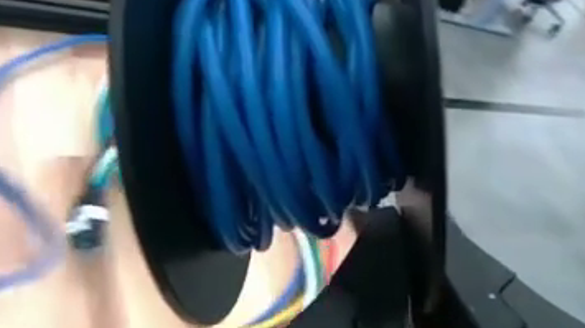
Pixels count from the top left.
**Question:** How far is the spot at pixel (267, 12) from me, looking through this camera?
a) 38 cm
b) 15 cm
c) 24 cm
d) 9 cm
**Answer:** d

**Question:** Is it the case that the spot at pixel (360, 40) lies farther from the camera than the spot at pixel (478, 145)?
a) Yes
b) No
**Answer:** b

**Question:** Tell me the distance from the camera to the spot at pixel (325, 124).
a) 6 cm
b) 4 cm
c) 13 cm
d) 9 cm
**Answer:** d

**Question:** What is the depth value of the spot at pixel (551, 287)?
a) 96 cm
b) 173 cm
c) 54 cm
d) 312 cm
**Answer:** b

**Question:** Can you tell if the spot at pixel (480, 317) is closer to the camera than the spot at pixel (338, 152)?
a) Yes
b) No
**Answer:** a

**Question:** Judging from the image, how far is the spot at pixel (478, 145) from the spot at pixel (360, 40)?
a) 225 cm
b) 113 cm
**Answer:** a

